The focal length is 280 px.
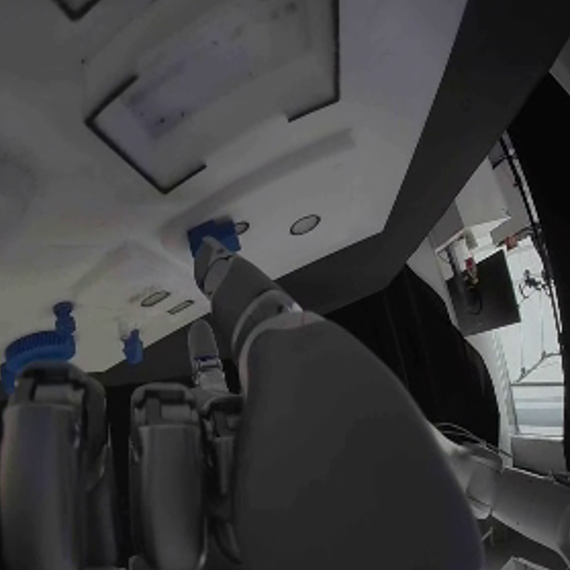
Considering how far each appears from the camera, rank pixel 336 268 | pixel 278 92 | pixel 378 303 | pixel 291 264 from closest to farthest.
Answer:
pixel 278 92
pixel 291 264
pixel 336 268
pixel 378 303

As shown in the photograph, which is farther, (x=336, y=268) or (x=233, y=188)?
(x=336, y=268)

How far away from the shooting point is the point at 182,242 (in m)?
0.16

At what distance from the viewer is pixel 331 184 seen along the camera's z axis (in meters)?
0.16

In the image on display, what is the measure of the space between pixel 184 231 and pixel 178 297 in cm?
7.6

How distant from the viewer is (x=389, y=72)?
106 millimetres

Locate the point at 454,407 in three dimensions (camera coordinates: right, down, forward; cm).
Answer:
(89.4, 46.5, 120.8)

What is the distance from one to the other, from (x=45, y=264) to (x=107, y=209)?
0.153 ft

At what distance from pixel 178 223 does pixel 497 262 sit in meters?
1.66

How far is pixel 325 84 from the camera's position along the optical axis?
3.22 inches

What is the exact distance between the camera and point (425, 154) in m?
0.18

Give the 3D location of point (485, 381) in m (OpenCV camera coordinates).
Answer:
(1.134, 0.370, 1.267)

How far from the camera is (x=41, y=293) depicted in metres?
0.13

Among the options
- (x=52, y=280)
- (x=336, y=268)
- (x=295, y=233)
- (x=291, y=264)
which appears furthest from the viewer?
(x=336, y=268)

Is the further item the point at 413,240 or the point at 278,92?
the point at 413,240

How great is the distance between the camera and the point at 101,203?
0.348 feet

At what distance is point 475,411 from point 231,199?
1590 mm

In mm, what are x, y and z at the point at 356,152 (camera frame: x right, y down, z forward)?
(37, -57, 140)

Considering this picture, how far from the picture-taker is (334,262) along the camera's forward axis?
33.8 centimetres

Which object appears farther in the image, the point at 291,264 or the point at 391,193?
the point at 291,264

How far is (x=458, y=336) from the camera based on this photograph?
1351 mm

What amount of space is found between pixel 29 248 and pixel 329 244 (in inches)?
9.05

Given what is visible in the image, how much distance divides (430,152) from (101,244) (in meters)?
0.22
